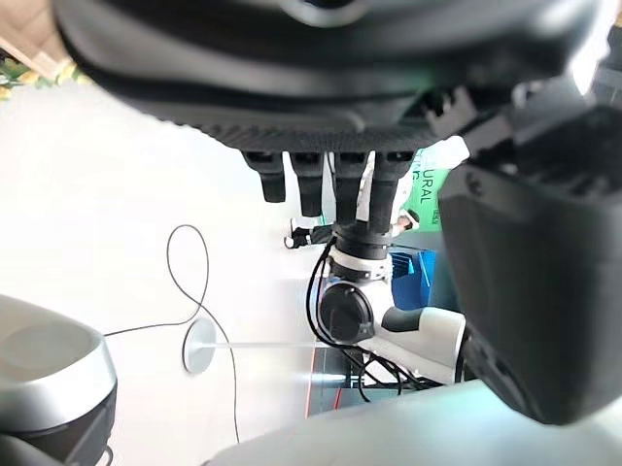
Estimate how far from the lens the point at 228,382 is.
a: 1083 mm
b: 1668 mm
b
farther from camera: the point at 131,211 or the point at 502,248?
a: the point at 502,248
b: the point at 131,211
b
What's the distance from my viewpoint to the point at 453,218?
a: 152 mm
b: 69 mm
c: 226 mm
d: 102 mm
b
